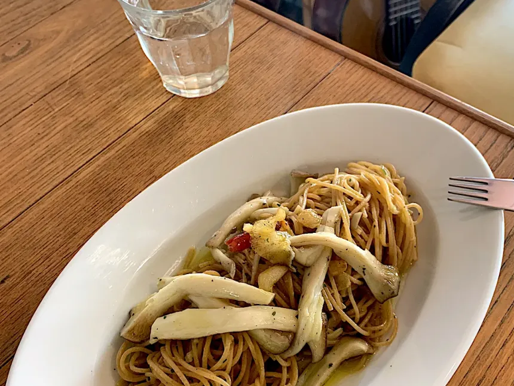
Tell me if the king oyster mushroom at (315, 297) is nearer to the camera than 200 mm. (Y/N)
N
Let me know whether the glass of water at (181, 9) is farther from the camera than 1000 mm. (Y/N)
N
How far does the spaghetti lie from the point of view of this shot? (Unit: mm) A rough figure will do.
From where the picture was taken, the spaghetti is about 379 mm away.
